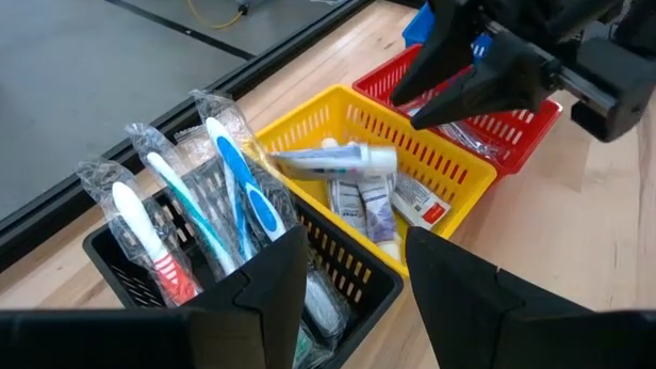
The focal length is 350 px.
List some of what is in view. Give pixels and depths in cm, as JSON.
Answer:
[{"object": "black basket", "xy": [119, 257], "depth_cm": 21.1}]

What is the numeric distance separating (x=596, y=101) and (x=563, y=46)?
0.038 m

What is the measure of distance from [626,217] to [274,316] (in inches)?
13.70

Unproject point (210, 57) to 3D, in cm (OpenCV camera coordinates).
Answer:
(-68.2, -73.8, 198.8)

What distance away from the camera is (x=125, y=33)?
211.6 cm

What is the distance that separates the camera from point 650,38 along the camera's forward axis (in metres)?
0.419

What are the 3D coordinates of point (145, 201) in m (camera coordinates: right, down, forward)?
(-0.112, 0.010, 0.210)

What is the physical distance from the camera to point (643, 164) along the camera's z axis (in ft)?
1.094

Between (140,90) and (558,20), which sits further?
(140,90)

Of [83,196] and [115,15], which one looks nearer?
[83,196]

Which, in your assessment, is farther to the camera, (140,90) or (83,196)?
(140,90)

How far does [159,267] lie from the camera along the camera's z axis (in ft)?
0.630

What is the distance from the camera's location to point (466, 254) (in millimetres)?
83

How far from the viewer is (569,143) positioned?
1.150ft

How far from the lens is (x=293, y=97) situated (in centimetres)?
38.3

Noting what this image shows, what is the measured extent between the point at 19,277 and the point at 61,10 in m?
2.847

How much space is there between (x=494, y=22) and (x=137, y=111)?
1.761 meters

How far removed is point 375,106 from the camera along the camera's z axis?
0.287m
